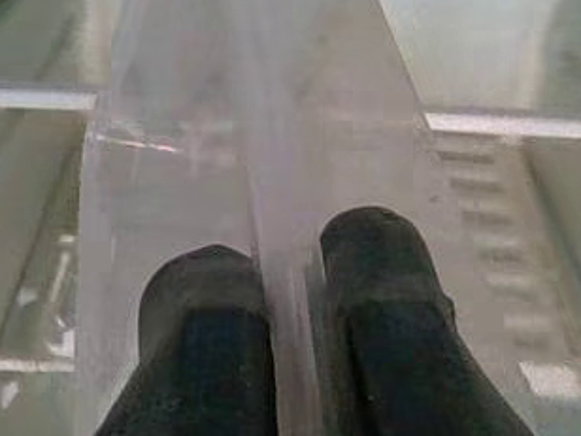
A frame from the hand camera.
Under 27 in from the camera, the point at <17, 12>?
yes

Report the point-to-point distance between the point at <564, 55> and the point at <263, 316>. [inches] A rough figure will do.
21 in

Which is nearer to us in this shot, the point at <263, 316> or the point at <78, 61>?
the point at <263, 316>

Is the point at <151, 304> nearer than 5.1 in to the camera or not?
yes

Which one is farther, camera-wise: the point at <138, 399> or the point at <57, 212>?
the point at <57, 212>

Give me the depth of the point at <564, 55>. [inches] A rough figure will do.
22 in

